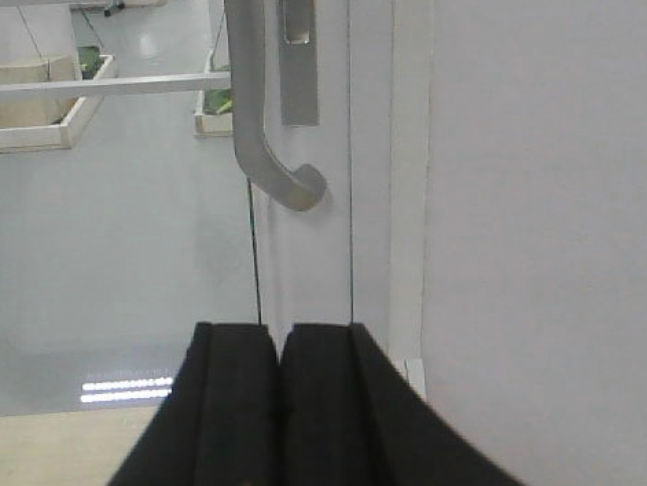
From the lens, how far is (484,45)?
20.11 inches

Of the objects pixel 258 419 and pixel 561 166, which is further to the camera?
pixel 561 166

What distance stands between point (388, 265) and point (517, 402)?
220 mm

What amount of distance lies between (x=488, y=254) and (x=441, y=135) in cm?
12.5

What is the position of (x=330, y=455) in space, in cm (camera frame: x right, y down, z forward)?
(0.1, 2.6, 8.7)

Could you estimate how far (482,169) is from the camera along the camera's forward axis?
564 mm

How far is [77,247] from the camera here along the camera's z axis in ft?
1.948

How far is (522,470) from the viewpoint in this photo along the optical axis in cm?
74.6

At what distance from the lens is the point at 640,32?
1.709 ft

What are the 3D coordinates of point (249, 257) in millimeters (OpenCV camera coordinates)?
(-67, 13, 618)

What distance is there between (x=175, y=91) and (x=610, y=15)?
0.330 m

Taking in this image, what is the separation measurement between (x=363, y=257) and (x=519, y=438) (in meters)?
0.286

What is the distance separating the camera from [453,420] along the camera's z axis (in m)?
0.705

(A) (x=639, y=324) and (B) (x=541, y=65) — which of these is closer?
(B) (x=541, y=65)

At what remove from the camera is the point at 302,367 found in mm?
103

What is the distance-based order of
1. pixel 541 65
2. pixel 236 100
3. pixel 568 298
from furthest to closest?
pixel 568 298, pixel 541 65, pixel 236 100

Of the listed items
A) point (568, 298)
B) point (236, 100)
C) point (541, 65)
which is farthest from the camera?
point (568, 298)

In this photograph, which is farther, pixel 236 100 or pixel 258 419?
pixel 236 100

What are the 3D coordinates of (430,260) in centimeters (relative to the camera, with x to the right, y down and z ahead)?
(9.2, 1.5, 60.1)

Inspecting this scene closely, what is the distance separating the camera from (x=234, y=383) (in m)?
0.097

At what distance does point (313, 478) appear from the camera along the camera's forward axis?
8.3 centimetres

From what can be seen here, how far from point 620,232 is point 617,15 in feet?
0.628

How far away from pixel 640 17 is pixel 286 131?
0.274 metres
